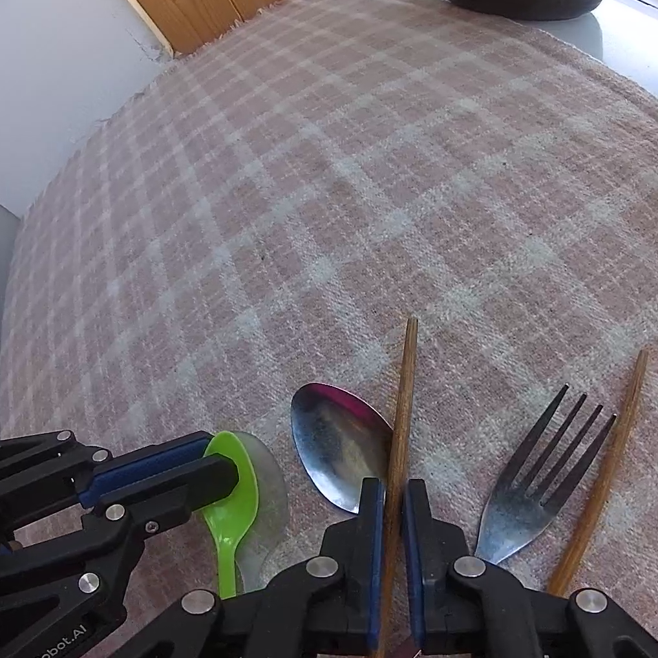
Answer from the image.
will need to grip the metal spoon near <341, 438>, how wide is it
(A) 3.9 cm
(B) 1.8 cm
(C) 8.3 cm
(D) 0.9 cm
(A) 3.9 cm
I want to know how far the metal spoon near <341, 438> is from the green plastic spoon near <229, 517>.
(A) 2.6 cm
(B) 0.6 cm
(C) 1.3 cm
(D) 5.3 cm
(D) 5.3 cm
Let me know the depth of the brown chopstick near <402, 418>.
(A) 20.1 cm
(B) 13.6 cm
(B) 13.6 cm
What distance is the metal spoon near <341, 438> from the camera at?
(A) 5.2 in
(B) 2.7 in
(A) 5.2 in
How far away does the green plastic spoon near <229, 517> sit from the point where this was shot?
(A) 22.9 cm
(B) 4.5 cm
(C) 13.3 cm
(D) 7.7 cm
(C) 13.3 cm
